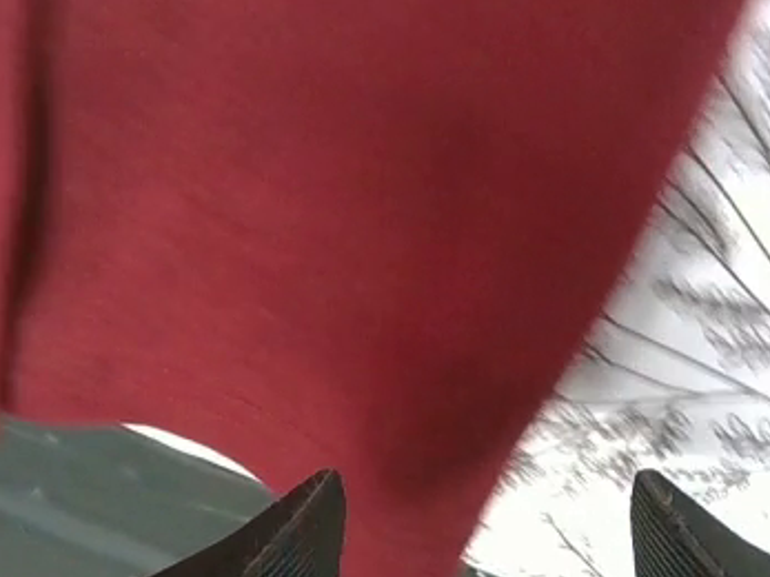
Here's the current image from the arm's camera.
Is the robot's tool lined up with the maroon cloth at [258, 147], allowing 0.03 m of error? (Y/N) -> N
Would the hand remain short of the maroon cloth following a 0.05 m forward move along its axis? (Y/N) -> N
